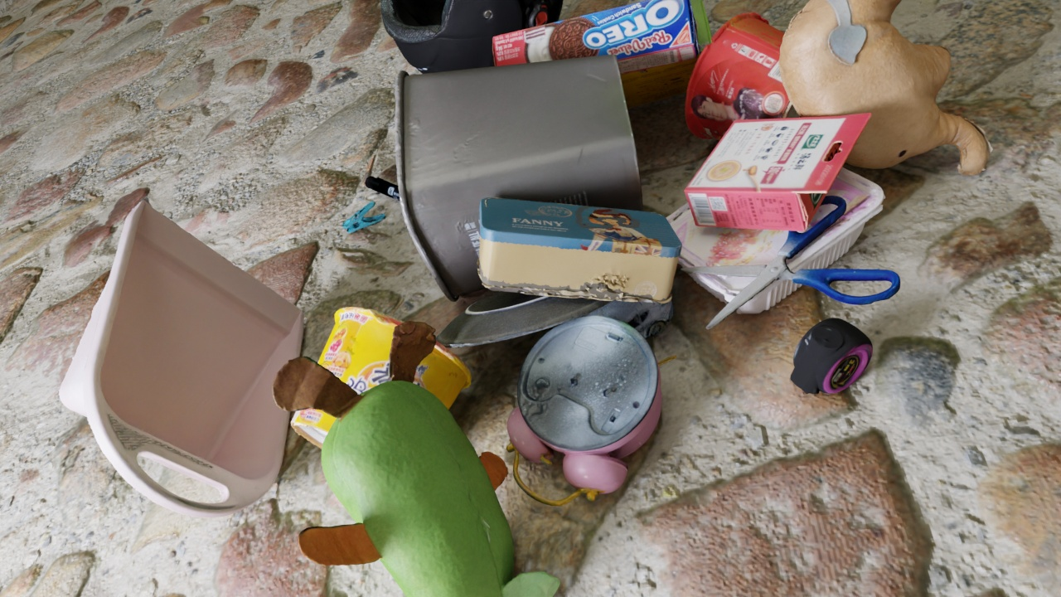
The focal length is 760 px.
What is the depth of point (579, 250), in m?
0.62
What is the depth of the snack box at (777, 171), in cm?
66.1
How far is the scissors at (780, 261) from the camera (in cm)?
62.1
